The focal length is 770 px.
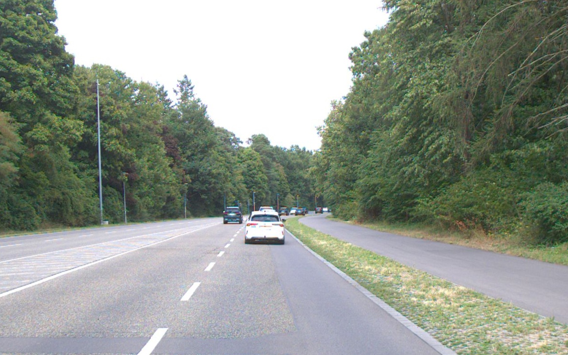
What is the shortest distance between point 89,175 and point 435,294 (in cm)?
6949

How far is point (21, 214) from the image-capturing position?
55.5 meters

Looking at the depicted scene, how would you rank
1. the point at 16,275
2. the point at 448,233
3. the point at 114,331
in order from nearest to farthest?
the point at 114,331, the point at 16,275, the point at 448,233

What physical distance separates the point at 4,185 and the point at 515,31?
123ft

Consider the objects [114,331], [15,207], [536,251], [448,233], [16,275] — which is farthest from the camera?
[15,207]

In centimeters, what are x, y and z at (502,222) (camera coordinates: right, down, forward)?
(844, 167, 2990)

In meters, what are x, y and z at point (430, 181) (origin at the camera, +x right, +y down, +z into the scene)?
(7.87, 0.20, 41.39)

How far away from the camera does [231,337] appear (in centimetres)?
923

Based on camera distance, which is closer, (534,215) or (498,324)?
(498,324)

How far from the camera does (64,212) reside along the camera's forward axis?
213 ft

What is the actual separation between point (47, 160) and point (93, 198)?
1465cm

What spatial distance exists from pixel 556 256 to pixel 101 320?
14.5 meters

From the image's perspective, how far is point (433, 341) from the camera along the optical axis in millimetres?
9217

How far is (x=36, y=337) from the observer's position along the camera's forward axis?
9.16 metres

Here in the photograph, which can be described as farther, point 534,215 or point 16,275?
point 534,215

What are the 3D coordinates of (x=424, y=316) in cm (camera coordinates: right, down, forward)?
(204, 193, 1118)

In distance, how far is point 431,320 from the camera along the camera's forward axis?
35.7 ft

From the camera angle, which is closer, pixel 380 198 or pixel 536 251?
pixel 536 251

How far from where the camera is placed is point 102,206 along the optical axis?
76758 mm

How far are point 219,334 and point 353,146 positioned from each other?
71.3m

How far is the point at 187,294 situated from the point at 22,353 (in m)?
5.59

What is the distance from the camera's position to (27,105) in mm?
54117

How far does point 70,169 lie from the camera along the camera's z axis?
71.9m
